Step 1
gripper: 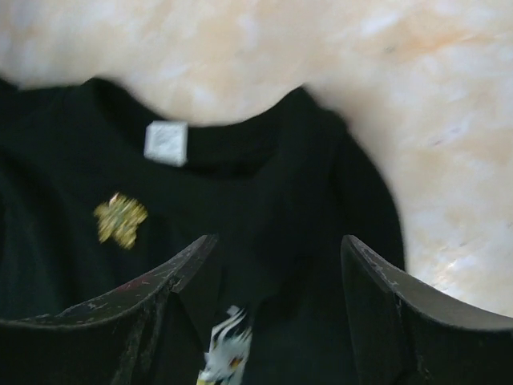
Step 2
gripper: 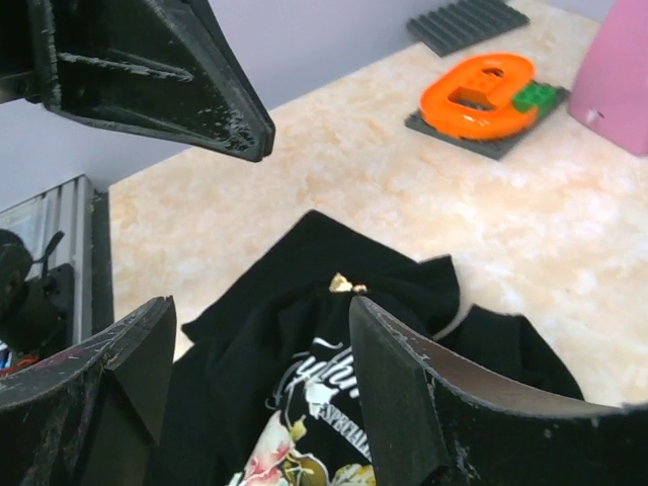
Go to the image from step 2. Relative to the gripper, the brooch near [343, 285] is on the right.
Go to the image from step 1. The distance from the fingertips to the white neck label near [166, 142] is thirteen centimetres.
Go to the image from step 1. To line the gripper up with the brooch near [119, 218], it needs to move thirteen centimetres left.
